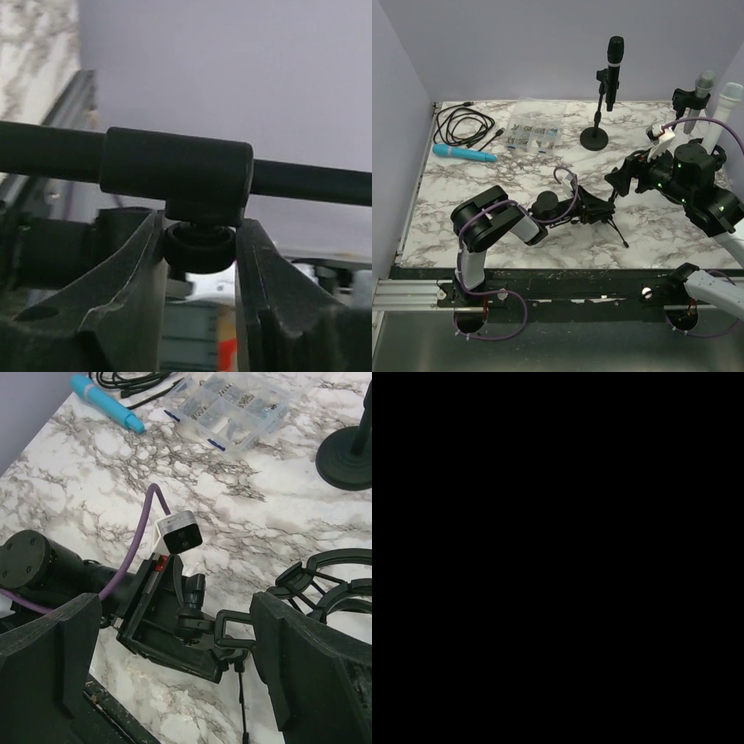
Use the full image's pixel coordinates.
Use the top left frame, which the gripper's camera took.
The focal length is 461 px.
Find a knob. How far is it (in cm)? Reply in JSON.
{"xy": [201, 246], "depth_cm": 13.0}
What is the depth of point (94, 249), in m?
0.388
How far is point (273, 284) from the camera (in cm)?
9.0
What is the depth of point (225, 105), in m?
0.666
